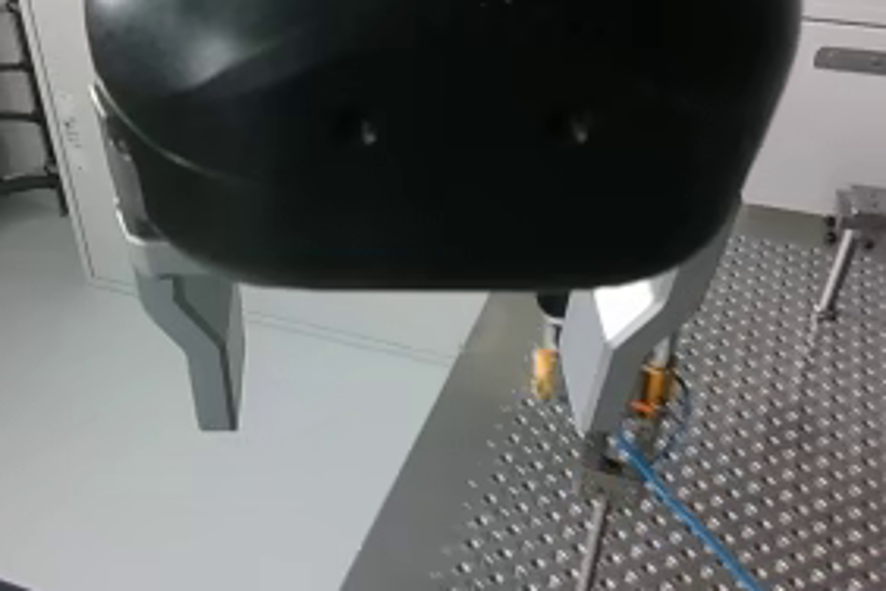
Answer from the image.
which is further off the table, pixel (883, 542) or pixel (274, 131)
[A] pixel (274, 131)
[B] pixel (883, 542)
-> [A] pixel (274, 131)
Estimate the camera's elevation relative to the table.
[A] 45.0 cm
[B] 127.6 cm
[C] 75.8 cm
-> [A] 45.0 cm
